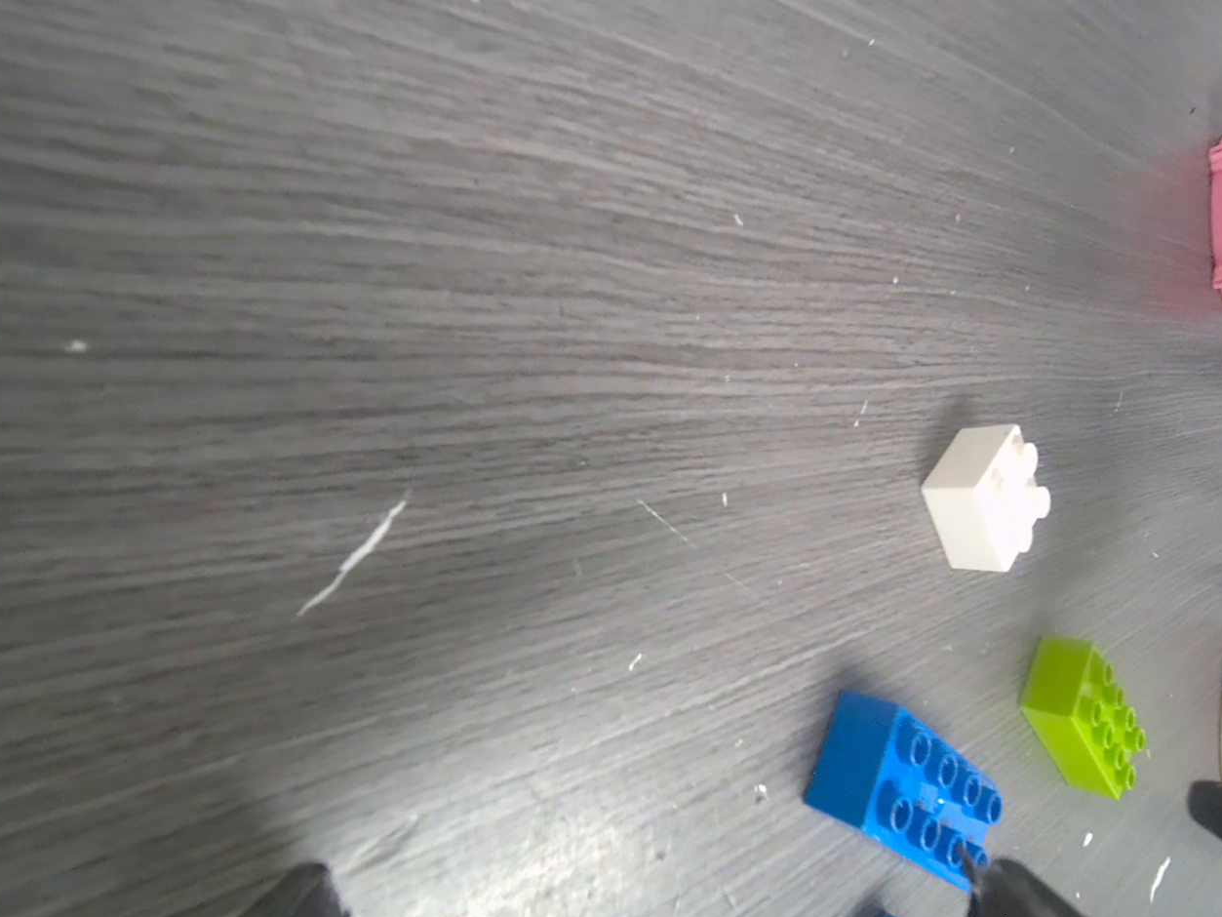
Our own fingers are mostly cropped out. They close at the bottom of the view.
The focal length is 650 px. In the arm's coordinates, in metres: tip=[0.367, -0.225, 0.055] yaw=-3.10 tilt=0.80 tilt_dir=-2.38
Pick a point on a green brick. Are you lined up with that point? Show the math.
Green brick: at (1084, 722)
Going straight down, the gripper lands at: (525, 819)
Offset right in the picture ~ 0.213 m
Offset up in the picture ~ -0.011 m, ignoring height (the point only appears above the landing spot because of the viewpoint)
Picture right, in the arm's axes = (cos(yaw), sin(yaw)) = (cos(-3.10), sin(-3.10)) = (-0.999, -0.042)
Picture up, in the arm's axes = (-sin(yaw), cos(yaw)) = (0.042, -0.999)
Move = offset right * picture right + offset up * picture up = 0.213 * (-0.999, -0.042) + (-0.011) * (0.042, -0.999) = (-0.213, 0.002) m
Target = tip + move = (0.367, -0.225) + (-0.213, 0.002) = (0.154, -0.223) m
Distance to move = sqrt((-0.213)**2 + 0.002**2) = 0.213 m
Lined up (within 0.02 m)? 0.213 >= 0.02, so no
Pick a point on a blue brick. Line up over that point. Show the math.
Blue brick: at (895, 783)
Going straight down, the gripper lands at: (525, 819)
Offset right in the picture ~ 0.092 m
Offset up in the picture ~ -0.007 m, ignoring height (the point only appears above the landing spot because of the viewpoint)
Picture right, in the arm's axes = (cos(yaw), sin(yaw)) = (cos(-3.10), sin(-3.10)) = (-0.999, -0.042)
Picture up, in the arm's axes = (-sin(yaw), cos(yaw)) = (0.042, -0.999)
Move = offset right * picture right + offset up * picture up = 0.092 * (-0.999, -0.042) + (-0.007) * (0.042, -0.999) = (-0.092, 0.003) m
Target = tip + move = (0.367, -0.225) + (-0.092, 0.003) = (0.275, -0.222) m
Distance to move = sqrt((-0.092)**2 + 0.003**2) = 0.092 m
Lined up before moving (within 0.02 m)? 0.092 >= 0.02, so no
